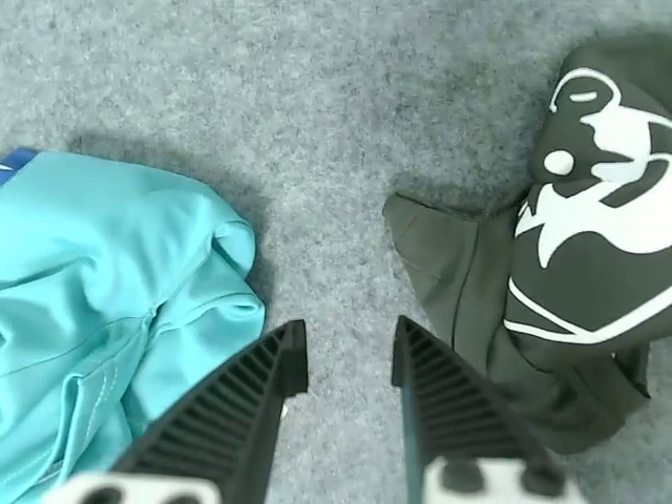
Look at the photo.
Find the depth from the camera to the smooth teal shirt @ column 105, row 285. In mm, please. 213 millimeters
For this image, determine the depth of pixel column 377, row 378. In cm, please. 25.7 centimeters
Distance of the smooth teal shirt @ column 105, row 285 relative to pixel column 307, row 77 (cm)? 14.3 centimeters
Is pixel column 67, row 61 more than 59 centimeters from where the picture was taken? no
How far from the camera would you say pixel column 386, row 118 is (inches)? 9.7 inches
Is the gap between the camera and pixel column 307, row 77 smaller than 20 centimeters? no
